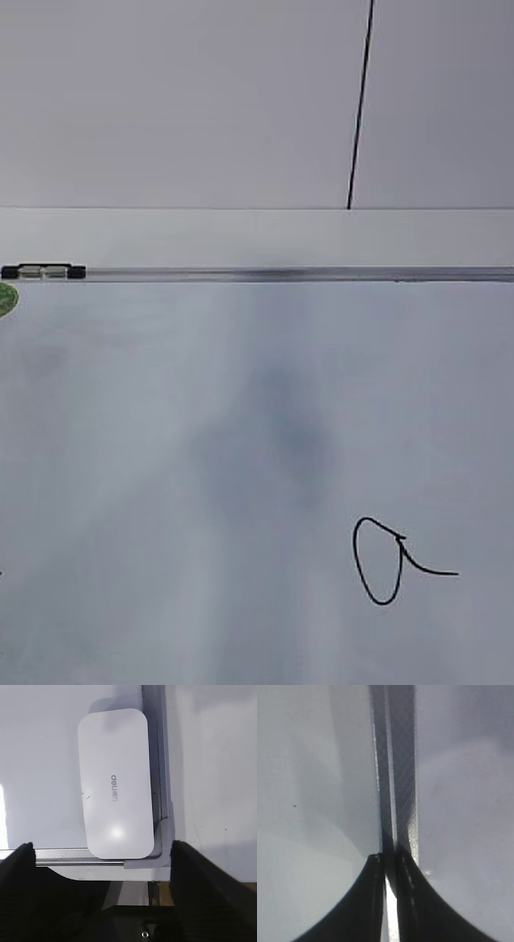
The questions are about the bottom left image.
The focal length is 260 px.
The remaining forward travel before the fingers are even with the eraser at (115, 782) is 109 mm.
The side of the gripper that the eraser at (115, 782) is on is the right.
